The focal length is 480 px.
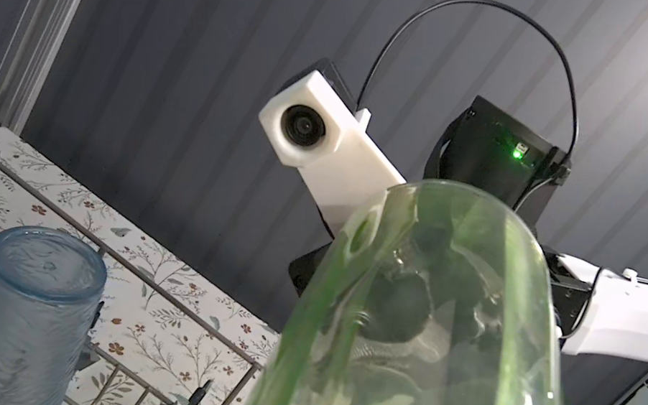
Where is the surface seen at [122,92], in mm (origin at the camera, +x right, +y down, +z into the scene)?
(-283, -142, 747)

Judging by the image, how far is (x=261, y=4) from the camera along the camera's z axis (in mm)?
681

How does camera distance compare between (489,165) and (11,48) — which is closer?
(489,165)

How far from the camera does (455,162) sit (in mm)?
298

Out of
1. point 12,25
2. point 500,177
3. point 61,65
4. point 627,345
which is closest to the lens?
point 500,177

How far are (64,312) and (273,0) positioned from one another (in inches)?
19.35

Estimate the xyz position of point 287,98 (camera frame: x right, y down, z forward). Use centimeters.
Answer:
(-1.5, -4.3, 22.7)

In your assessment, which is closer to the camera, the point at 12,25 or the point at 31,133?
the point at 12,25

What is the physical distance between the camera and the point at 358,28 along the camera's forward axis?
665 millimetres

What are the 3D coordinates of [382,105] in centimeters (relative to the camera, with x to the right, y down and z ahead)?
(8.6, -12.3, 68.2)

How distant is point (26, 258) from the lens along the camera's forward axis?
0.314m

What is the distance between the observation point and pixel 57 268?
0.321m

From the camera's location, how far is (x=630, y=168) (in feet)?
2.099

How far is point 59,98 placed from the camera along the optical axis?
766 millimetres

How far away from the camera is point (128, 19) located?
720mm

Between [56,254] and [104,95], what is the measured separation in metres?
0.477

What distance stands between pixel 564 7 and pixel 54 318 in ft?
2.090

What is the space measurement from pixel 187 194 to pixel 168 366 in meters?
0.279

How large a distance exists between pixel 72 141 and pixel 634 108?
2.645 ft

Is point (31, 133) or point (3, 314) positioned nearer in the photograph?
point (3, 314)

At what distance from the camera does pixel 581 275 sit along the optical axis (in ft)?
1.107

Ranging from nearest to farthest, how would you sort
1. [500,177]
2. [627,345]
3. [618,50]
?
[500,177], [627,345], [618,50]

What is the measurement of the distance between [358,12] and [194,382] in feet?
1.578
